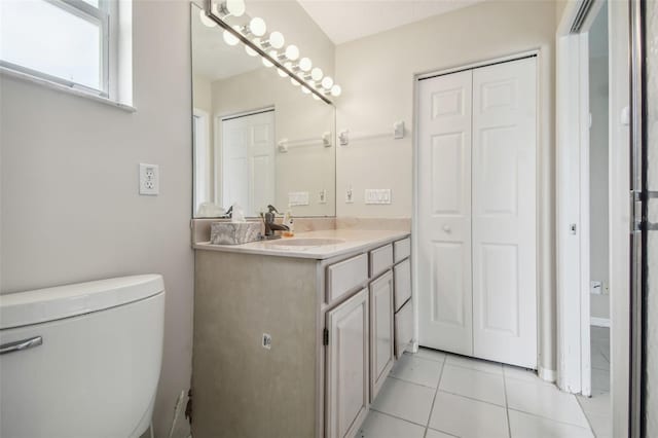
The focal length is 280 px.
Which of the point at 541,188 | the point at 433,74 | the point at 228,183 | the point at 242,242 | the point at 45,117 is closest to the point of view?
the point at 45,117

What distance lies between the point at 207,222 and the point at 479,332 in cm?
187

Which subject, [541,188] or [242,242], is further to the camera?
[541,188]

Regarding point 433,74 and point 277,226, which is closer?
point 277,226

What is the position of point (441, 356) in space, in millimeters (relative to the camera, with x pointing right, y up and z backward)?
(802, -977, -1981)

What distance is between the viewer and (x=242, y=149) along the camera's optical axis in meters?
1.52

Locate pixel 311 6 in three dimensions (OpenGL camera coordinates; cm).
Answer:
(-12, 144, -189)

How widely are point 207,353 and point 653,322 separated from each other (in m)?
1.46

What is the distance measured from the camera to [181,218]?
3.77ft

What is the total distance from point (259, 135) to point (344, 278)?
103 centimetres

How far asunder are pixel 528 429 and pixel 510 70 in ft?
6.67

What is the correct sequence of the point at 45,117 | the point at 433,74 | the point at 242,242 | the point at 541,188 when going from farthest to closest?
the point at 433,74 > the point at 541,188 > the point at 242,242 > the point at 45,117

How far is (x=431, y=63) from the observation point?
6.52ft

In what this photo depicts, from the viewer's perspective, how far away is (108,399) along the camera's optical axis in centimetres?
72

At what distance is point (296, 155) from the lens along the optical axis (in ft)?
6.38

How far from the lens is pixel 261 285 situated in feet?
3.34

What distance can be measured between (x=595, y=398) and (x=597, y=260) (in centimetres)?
138

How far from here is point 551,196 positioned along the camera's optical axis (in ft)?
5.42

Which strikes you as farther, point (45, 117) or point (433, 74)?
point (433, 74)

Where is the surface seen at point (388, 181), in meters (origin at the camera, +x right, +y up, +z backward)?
(0.45, 0.28, -2.10)

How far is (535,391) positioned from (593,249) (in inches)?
61.1

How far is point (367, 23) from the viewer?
205cm

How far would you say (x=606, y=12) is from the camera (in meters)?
1.72
